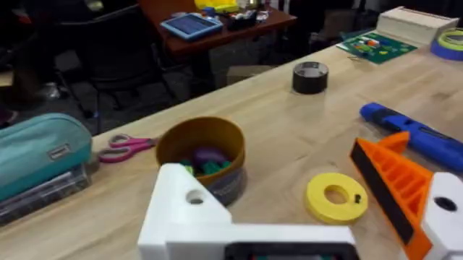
Query: the black tape roll seen at (311, 71) broader than 0.05 m
True or false?
Result: true
Query: Okay, the black tape roll seen at (311, 71) versus the green board: which one's closer to the camera?
Result: the black tape roll
